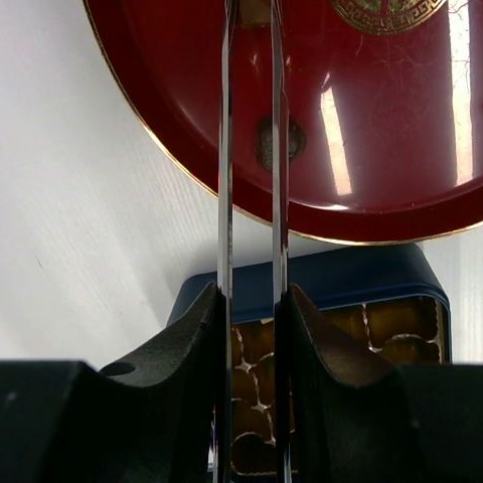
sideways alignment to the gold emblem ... Right by 6.6 centimeters.
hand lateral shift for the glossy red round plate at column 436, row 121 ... Right by 10.5 centimeters.
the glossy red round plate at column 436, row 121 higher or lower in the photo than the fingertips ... Higher.
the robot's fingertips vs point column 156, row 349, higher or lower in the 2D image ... Higher.
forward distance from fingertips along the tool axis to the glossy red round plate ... 11.7 centimeters.
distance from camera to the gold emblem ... 20.3 centimeters.
